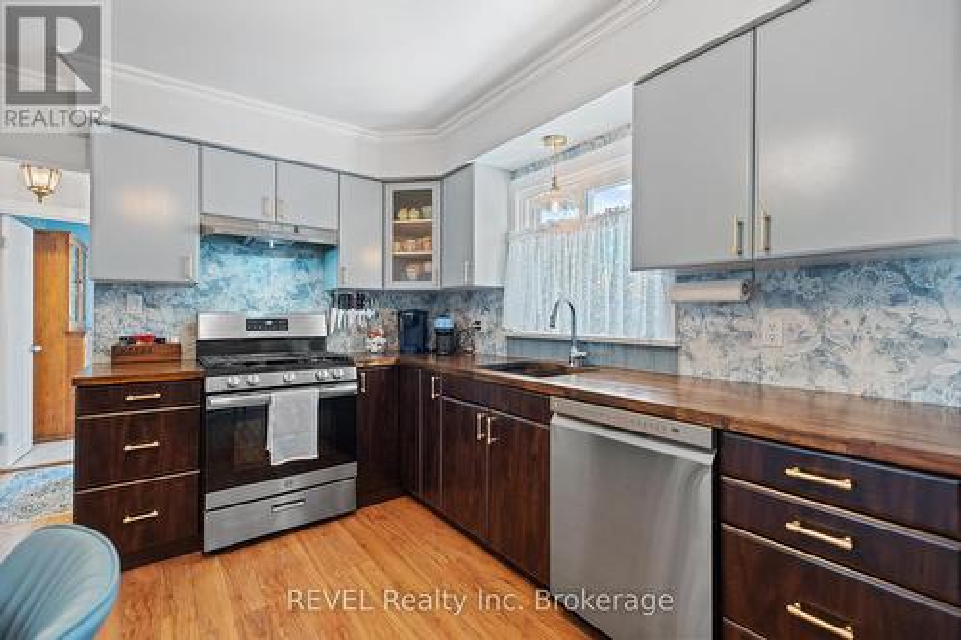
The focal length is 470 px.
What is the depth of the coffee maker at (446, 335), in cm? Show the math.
Opposite edges: (444, 314), (446, 355)
True size ≈ 30.1 cm
Size in pixels = sqrt((446 - 444)^2 + (355 - 314)^2) = 41 px
Distance from the camera = focal length * true size / size in pixels = 470 * 30.1 / 41 = 345.0 cm
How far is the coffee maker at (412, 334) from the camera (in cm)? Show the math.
Opposite edges: (413, 309), (413, 354)
True size ≈ 34.8 cm
Size in pixels = 354 - 309 = 45 px
Distance from the camera = focal length * true size / size in pixels = 470 * 34.8 / 45 = 363.5 cm
